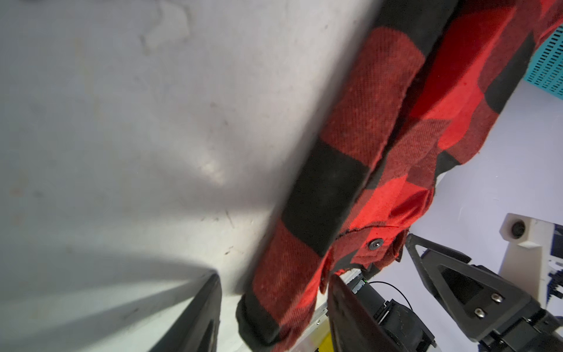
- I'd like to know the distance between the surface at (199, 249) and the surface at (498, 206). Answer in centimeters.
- 74.8 centimeters
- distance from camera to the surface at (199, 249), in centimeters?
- 7.8 centimeters
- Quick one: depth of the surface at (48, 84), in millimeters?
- 34 millimeters
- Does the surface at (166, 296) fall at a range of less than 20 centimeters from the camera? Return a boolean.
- True
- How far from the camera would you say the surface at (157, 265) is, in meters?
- 0.069 meters
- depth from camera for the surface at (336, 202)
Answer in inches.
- 3.1 inches
